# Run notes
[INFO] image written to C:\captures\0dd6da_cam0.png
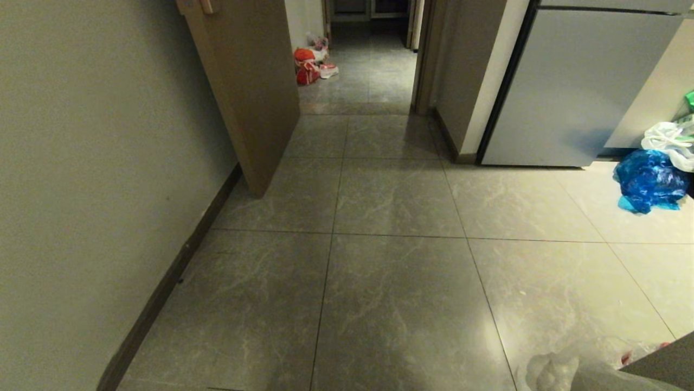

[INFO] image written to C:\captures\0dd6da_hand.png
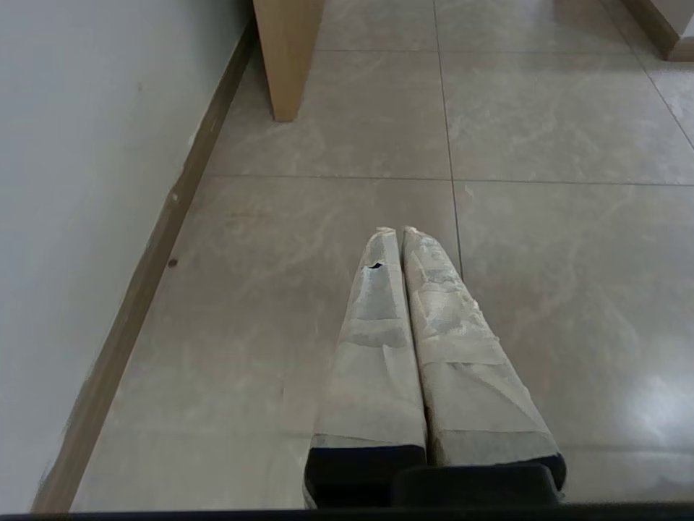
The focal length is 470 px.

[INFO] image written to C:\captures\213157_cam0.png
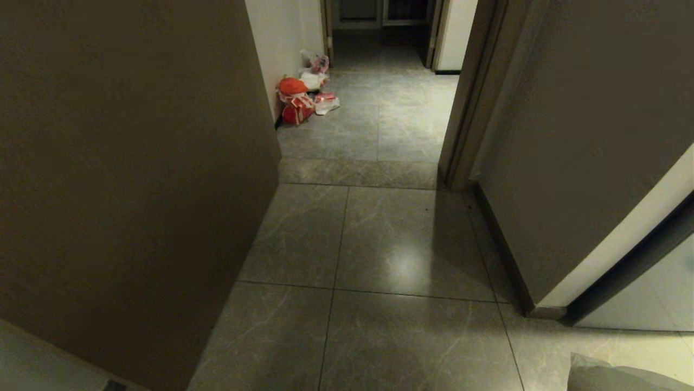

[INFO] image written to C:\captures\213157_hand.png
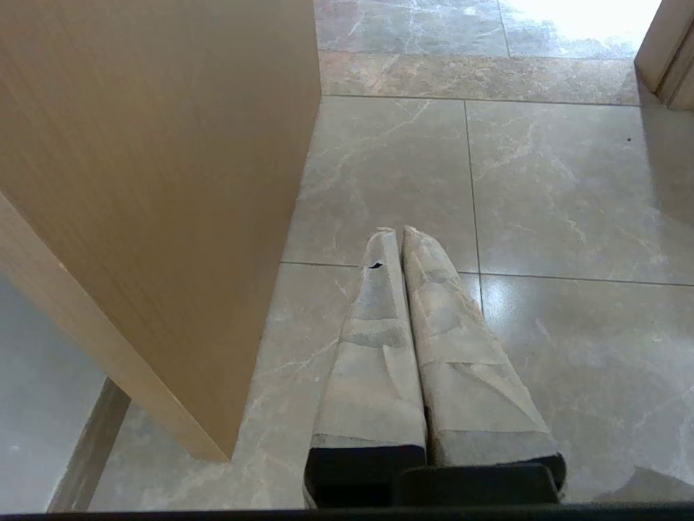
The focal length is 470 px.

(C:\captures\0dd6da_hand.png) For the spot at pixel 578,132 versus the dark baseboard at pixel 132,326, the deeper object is the spot at pixel 578,132.
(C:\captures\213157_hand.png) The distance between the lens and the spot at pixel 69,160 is 341 mm.
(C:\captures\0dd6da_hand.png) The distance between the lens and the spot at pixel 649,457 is 694 mm.
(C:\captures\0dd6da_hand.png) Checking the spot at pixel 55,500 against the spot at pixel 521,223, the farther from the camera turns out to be the spot at pixel 521,223.
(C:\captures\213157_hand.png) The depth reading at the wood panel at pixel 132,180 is 421 mm.
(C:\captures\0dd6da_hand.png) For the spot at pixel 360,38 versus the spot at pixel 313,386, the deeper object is the spot at pixel 360,38.
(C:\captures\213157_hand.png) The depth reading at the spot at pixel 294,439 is 741 mm.
